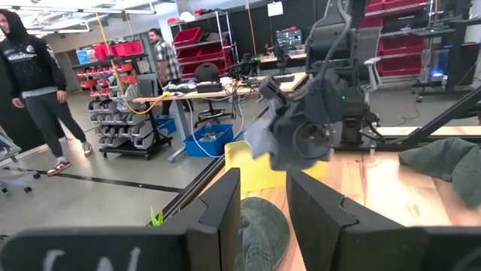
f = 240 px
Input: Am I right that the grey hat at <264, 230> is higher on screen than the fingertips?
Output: No.
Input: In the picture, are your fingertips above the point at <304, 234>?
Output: Yes.
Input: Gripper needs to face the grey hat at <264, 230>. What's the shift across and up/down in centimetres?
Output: Approximately 3.0 centimeters right and 25.7 centimeters down.
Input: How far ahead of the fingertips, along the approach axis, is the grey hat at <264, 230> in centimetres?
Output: Close to 26.5 centimeters.
